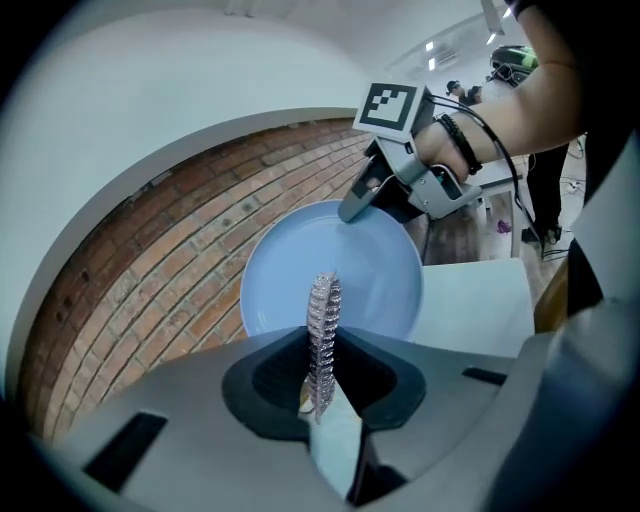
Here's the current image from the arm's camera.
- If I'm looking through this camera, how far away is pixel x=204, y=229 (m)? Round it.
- 0.38m
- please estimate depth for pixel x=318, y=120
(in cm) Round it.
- 73cm
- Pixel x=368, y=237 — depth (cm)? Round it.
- 22cm
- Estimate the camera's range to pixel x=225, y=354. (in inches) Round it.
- 2in
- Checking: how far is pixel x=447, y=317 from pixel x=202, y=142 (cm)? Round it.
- 81cm
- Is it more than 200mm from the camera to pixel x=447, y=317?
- Yes
